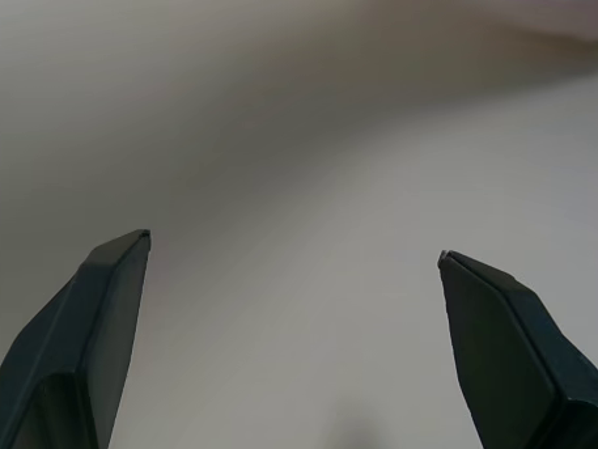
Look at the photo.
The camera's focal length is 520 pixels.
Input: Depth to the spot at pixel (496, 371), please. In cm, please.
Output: 10.0
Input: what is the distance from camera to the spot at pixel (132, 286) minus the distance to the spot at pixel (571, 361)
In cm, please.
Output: 2.1
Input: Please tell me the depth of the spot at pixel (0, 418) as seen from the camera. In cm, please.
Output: 6.5
